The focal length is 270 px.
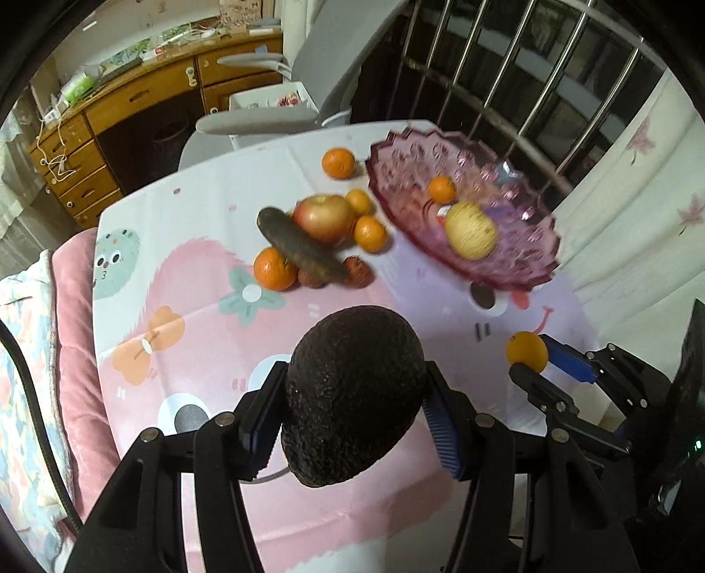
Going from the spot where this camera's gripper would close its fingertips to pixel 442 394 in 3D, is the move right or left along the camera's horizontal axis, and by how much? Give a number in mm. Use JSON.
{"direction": "right", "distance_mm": 33}

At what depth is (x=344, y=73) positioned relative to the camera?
1.361ft

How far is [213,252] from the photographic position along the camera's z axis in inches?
11.41

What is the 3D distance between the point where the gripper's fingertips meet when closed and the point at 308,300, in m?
0.16

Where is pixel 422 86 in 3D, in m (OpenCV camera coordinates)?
(0.206, -0.617, 0.590)

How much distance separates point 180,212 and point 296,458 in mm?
357

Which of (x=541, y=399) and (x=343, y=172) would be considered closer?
(x=541, y=399)

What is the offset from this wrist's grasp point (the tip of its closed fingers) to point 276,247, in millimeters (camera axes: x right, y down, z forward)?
(-69, -83, 112)

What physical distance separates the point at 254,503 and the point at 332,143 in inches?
19.62

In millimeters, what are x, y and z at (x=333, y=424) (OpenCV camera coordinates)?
(-6, 39, 79)

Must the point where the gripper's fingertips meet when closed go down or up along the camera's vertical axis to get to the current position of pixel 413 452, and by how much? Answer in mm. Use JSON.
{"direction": "down", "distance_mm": 115}

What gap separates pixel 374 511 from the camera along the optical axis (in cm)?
20.1

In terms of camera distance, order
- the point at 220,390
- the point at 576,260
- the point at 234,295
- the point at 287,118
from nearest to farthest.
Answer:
the point at 220,390, the point at 234,295, the point at 576,260, the point at 287,118

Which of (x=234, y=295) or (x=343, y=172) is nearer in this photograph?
(x=234, y=295)

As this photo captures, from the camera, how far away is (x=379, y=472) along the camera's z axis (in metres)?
0.22

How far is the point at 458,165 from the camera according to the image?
0.37m

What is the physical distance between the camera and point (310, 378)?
82 mm

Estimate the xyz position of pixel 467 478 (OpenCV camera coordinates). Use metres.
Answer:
(0.034, 0.052, 0.061)

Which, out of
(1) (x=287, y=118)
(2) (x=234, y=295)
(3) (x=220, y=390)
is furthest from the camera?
(1) (x=287, y=118)

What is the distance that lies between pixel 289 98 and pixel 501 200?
0.74 meters

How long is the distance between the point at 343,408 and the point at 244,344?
203 mm

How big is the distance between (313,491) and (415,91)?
0.93 metres

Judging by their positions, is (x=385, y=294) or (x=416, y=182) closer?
(x=385, y=294)

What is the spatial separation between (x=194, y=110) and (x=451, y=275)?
121.7 cm

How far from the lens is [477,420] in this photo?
2.93 inches

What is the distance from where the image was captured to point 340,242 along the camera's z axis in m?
0.29

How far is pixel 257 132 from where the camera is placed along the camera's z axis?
1.358 feet
